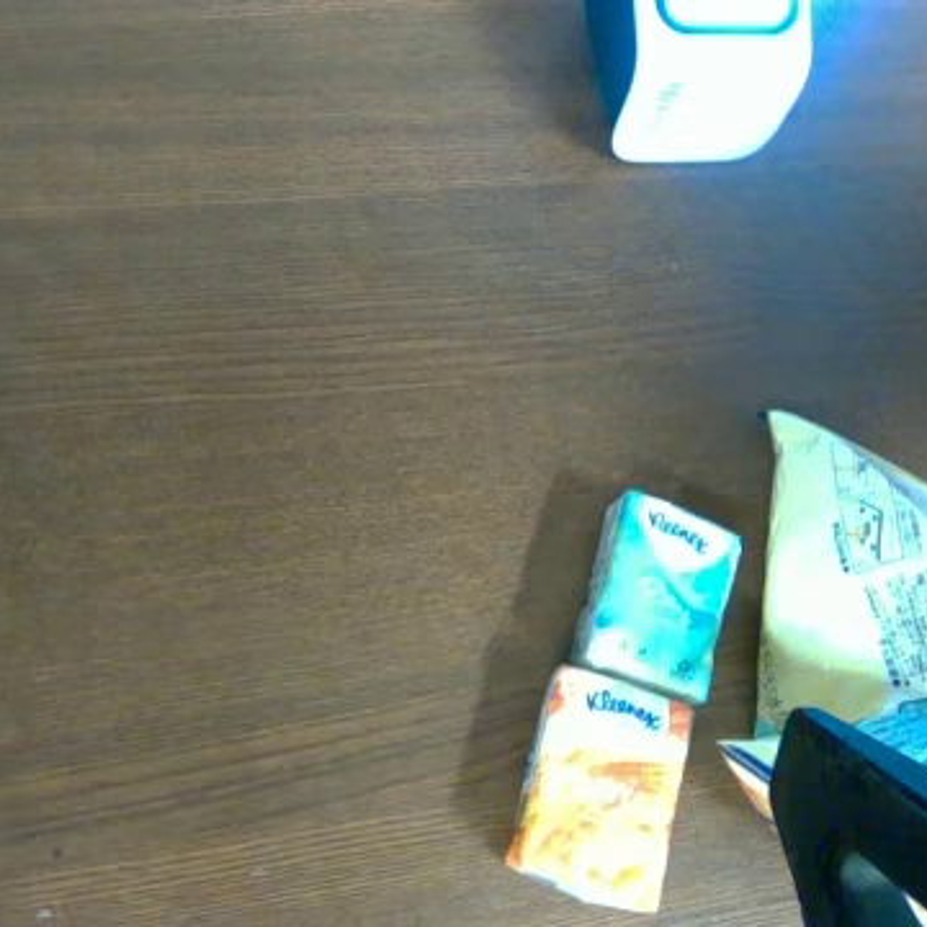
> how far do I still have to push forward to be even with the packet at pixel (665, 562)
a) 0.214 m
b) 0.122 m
a
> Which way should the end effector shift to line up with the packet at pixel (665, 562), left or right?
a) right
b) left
a
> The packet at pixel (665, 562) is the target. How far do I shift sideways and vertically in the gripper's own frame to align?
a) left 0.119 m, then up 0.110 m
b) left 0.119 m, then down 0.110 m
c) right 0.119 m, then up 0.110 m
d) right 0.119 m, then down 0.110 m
d
